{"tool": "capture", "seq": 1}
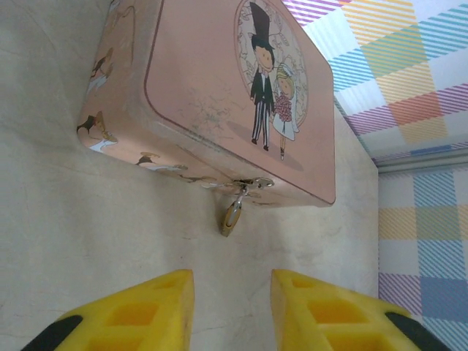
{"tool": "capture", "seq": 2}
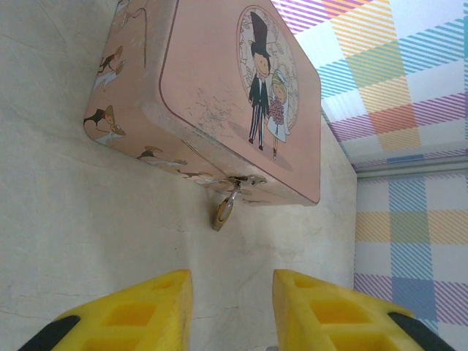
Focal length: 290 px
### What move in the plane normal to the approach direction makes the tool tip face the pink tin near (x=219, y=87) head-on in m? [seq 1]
0.007 m to the left, 0.042 m up.

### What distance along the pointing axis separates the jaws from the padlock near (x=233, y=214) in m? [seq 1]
0.163 m.

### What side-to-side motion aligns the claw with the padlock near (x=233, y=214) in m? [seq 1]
0.003 m to the right.

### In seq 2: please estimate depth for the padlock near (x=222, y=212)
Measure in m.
0.289 m.

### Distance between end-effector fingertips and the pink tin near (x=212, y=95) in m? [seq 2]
0.135 m.

